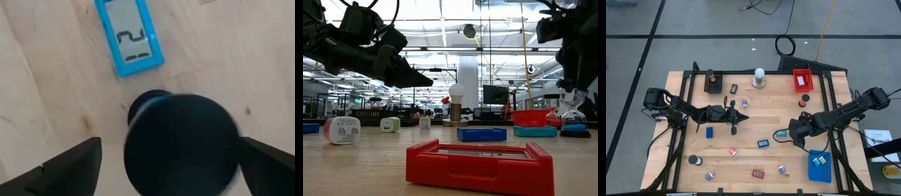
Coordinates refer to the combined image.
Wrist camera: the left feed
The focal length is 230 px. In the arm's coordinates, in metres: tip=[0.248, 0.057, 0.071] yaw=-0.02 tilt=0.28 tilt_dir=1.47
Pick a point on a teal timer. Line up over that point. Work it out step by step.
Teal timer: pixel (128, 25)
Spot straight below the gripper: (169, 146)
Error right in the image ≈ -0.022 m
Error up in the image ≈ 0.073 m
Image right, in the arm's axes = (cos(yaw), sin(yaw)) = (cos(-0.02), sin(-0.02)) = (1.000, -0.020)
Image up, in the arm's axes = (-sin(yaw), cos(yaw)) = (0.020, 1.000)
Move = error right × image right + error up × image up = -0.022 × (1.000, -0.020) + 0.073 × (0.020, 1.000) = (-0.021, 0.073) m
Goal = tip + move = (0.248, 0.057) + (-0.021, 0.073) = (0.227, 0.130) m
Length of the move = √((-0.021)² + 0.073²) = 0.076 m
Lined up before moving (within 0.02 m)? 0.076 ≥ 0.02, so no
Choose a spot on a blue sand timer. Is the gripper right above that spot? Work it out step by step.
Blue sand timer: pixel (181, 149)
Spot straight below the gripper: (169, 146)
Error right in the image ≈ 0.003 m
Error up in the image ≈ 0.004 m
Image right, in the arm's axes = (cos(yaw), sin(yaw)) = (cos(-0.02), sin(-0.02)) = (1.000, -0.020)
Image up, in the arm's axes = (-sin(yaw), cos(yaw)) = (0.020, 1.000)
Move = error right × image right + error up × image up = 0.003 × (1.000, -0.020) + 0.004 × (0.020, 1.000) = (0.003, 0.004) m
Goal = tip + move = (0.248, 0.057) + (0.003, 0.004) = (0.251, 0.061) m
Length of the move = √(0.003² + 0.004²) = 0.005 m
Lined up (within 0.02 m)? 0.005 < 0.02, so yes
